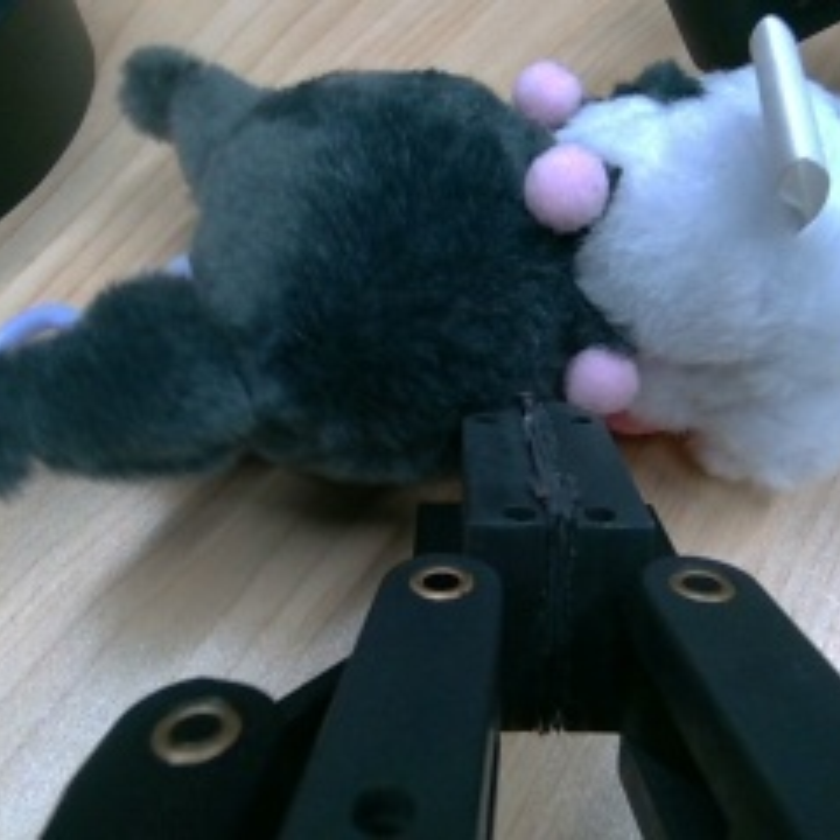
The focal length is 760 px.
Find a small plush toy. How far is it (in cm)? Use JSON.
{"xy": [743, 246], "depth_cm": 9.3}
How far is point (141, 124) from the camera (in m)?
0.141
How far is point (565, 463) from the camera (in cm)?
8.1
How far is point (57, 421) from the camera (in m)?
0.089
